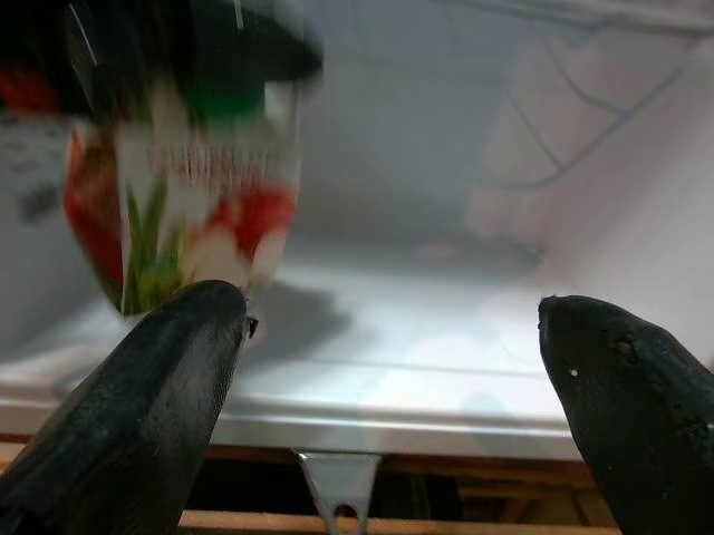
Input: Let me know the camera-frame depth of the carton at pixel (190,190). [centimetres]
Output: The camera is 14.9 centimetres from the carton at pixel (190,190).
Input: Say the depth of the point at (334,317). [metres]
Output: Somewhere near 0.259 metres.
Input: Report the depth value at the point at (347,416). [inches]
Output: The depth is 8.2 inches.
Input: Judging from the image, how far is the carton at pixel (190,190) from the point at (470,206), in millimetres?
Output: 268 millimetres
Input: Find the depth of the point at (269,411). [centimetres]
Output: Around 20.3 centimetres.
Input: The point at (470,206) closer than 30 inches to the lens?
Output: Yep
